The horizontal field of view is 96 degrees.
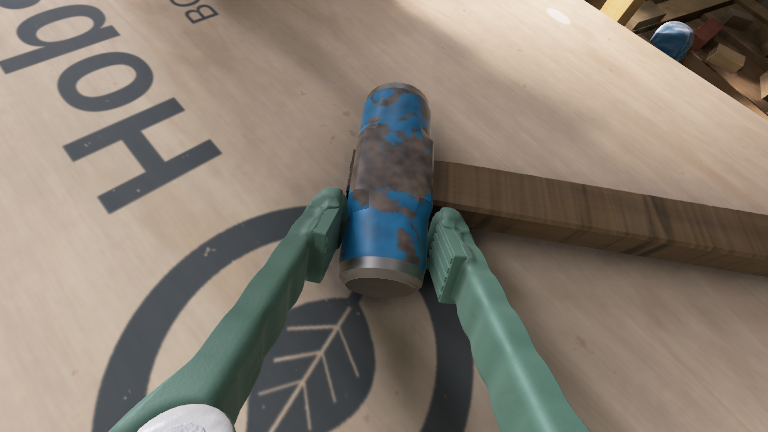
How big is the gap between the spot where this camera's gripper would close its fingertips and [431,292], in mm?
46

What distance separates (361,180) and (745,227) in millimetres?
232

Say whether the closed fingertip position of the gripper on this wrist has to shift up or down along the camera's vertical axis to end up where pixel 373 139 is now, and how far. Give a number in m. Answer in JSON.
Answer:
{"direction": "up", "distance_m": 0.046}

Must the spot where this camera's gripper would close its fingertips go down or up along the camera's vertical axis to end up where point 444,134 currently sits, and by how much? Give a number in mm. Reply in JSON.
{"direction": "up", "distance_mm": 64}

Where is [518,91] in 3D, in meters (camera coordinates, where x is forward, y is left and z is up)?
(0.274, -0.107, 0.099)

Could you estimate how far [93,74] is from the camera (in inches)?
8.86

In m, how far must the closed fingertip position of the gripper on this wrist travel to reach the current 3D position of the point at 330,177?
0.059

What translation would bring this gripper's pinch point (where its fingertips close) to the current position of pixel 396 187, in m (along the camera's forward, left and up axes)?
(-0.010, -0.005, 0.020)

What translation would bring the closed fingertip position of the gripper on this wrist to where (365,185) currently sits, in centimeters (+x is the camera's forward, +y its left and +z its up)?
(-1.2, 1.0, 2.1)

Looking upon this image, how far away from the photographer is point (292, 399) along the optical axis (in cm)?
15.8

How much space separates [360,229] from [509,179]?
9.2 centimetres

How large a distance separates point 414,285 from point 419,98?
108 millimetres

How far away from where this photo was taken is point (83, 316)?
0.530 ft

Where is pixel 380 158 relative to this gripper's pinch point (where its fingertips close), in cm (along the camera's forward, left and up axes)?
(-0.4, 0.3, 3.5)

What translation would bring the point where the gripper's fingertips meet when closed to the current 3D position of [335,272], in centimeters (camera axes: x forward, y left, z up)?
(1.1, 2.8, -2.5)

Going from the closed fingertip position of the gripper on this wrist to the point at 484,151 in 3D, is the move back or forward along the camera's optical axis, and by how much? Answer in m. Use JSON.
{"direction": "forward", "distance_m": 0.065}

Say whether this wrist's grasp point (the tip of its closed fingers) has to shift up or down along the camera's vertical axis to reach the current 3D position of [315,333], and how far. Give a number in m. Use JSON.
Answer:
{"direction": "down", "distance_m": 0.053}

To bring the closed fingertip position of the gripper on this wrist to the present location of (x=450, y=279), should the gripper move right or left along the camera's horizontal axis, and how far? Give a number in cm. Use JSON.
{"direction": "right", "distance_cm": 2.7}

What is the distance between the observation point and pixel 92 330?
0.160m

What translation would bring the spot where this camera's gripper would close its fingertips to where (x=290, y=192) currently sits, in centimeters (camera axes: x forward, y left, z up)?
(2.9, 5.7, 2.0)
